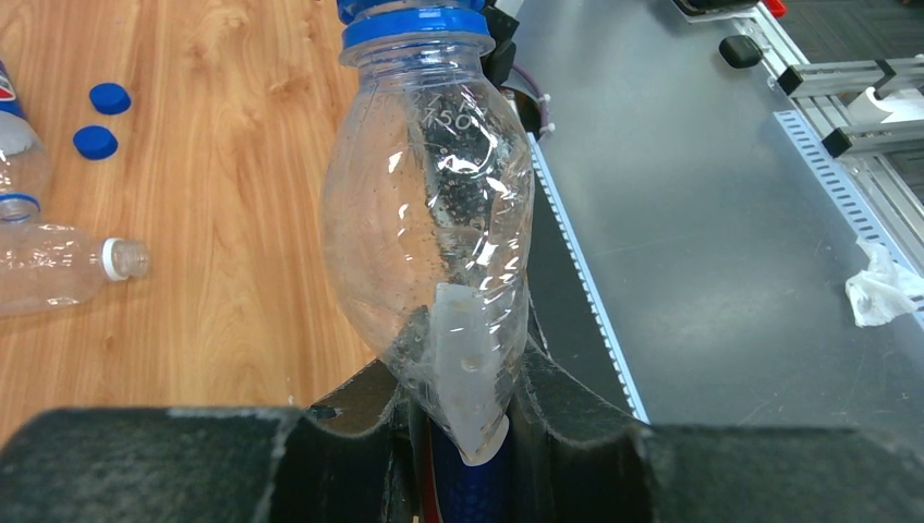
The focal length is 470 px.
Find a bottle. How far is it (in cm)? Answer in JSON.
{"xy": [59, 266], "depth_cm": 32.0}
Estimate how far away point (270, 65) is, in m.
0.496
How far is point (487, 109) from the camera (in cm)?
9.0
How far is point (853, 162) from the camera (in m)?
0.576
